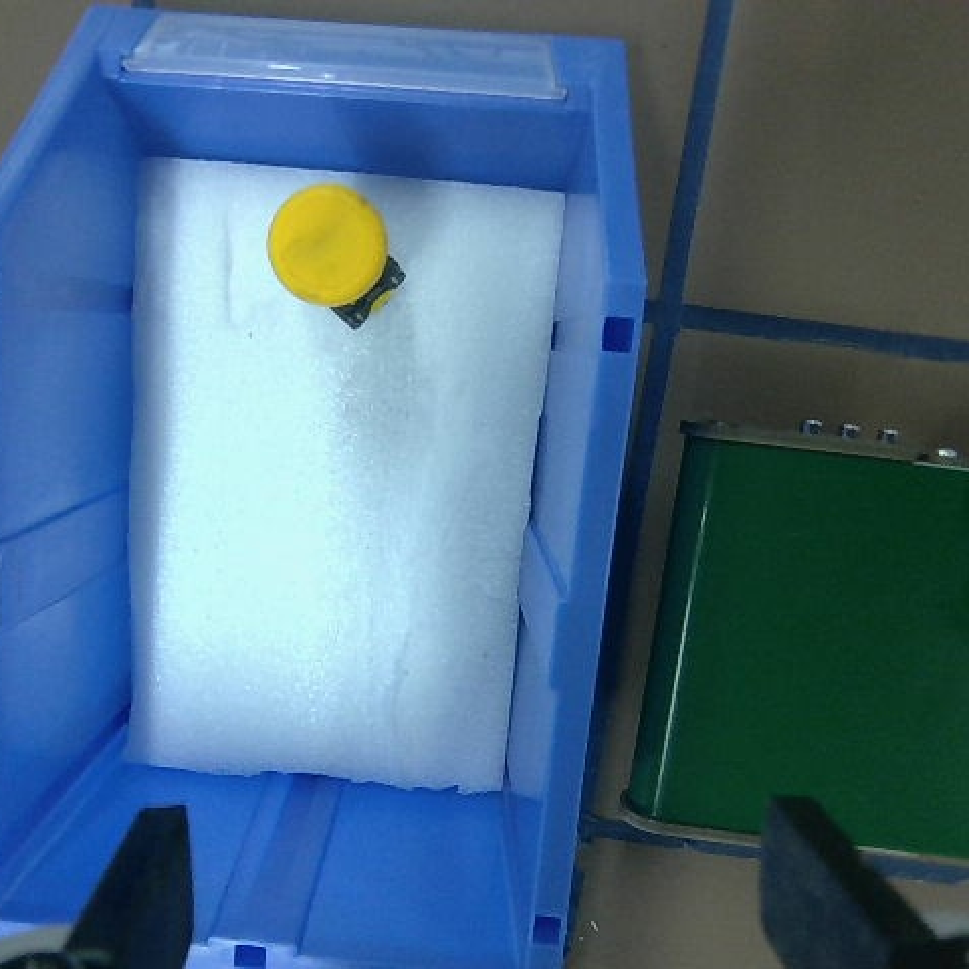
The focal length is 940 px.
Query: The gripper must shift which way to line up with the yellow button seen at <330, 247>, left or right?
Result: Left.
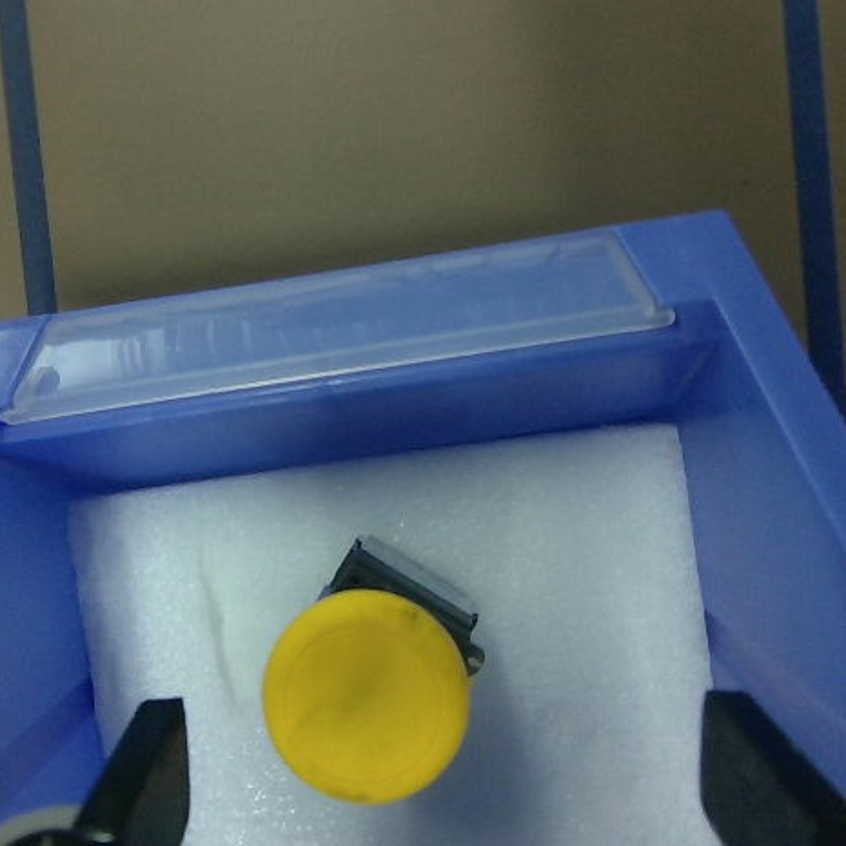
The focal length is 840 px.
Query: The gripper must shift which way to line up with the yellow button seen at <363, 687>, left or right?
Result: Left.
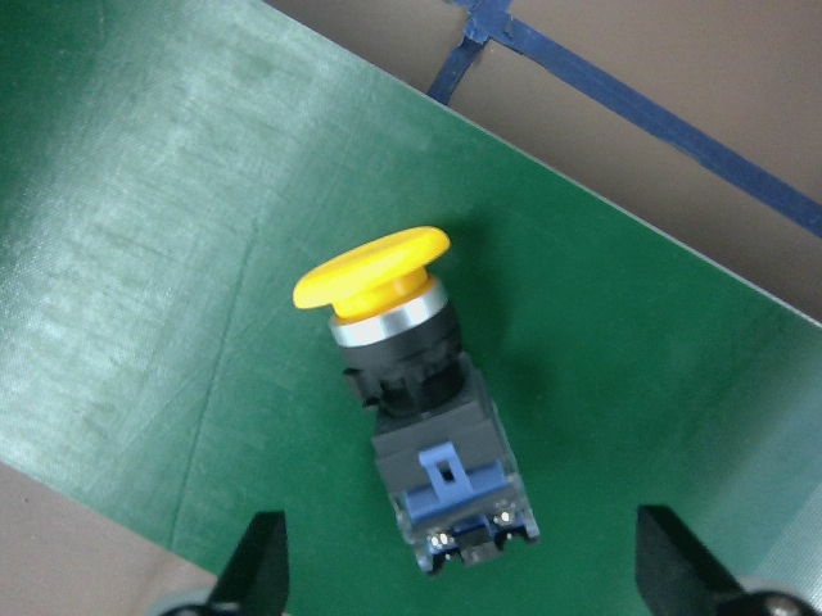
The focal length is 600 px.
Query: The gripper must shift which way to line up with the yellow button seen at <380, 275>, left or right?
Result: Left.
